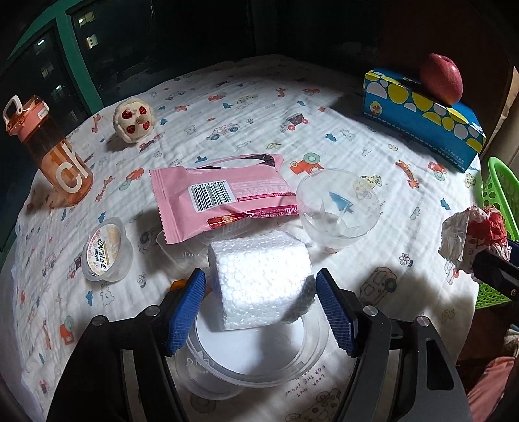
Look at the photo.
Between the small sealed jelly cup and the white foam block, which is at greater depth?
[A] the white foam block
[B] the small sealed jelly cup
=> [B]
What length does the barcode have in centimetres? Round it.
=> 3 cm
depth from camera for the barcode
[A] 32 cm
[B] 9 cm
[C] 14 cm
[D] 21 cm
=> [C]
